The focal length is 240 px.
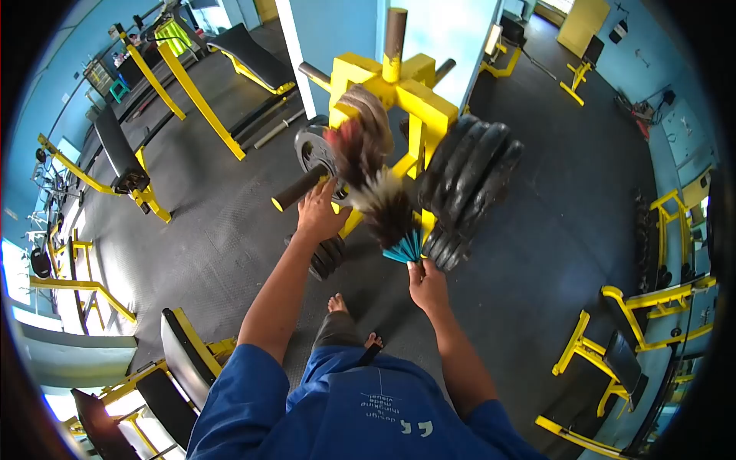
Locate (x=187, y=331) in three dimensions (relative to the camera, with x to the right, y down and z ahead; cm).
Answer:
(-71.7, 43.4, 67.1)

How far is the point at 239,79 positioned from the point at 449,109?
246.5 centimetres

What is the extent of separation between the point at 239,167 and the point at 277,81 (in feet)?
2.526

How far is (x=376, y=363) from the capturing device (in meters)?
0.419

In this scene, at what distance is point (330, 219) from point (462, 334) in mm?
335

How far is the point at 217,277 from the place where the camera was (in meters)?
1.309

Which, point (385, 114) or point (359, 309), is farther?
point (359, 309)

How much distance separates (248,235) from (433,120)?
132.4 cm

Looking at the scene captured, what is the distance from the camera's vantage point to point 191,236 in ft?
4.639

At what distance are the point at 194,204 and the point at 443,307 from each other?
1.910m

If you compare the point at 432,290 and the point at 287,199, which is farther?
the point at 287,199

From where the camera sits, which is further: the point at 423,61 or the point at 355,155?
the point at 423,61

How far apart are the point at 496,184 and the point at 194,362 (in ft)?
3.636

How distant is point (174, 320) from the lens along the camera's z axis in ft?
2.135

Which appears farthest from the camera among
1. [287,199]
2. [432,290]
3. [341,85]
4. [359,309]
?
[359,309]

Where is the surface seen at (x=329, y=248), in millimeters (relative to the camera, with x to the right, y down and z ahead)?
(-146, 100, 929)

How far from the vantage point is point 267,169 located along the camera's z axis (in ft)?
5.266

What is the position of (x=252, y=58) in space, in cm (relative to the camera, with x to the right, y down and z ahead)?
(-103.4, -149.3, 156.5)

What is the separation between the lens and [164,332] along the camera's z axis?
0.655 metres

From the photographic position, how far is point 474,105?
193.0 cm

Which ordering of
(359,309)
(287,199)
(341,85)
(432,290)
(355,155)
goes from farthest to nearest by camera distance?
(359,309) → (341,85) → (287,199) → (355,155) → (432,290)

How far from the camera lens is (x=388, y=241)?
0.471m

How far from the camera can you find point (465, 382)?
0.353 metres
